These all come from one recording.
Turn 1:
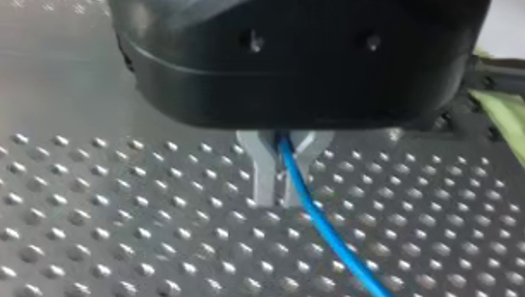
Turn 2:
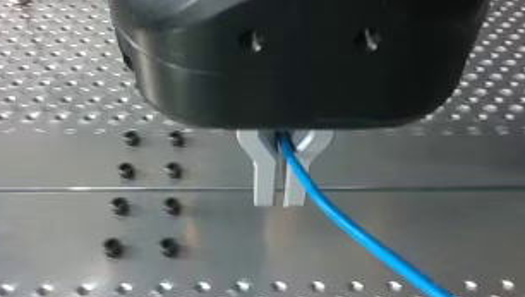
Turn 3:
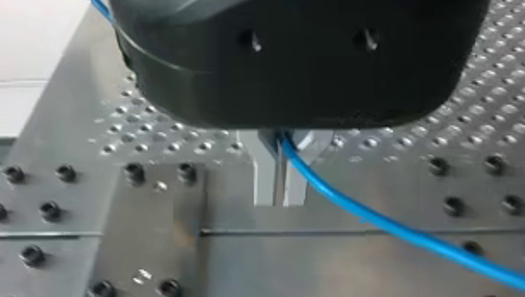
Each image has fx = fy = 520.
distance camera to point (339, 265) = 0.247 metres
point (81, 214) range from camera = 0.277 metres
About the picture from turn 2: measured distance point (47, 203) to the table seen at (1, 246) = 0.036 metres
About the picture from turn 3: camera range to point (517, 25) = 0.419 metres
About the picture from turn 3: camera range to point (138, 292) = 0.232 metres
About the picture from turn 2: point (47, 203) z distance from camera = 0.303 metres
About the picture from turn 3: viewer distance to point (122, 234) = 0.259 metres
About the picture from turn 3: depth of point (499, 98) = 0.345 metres
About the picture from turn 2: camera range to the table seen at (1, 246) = 0.279 metres
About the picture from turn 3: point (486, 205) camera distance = 0.274 metres
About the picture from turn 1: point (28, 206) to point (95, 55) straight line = 0.124 metres
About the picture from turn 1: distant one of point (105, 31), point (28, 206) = point (105, 31)
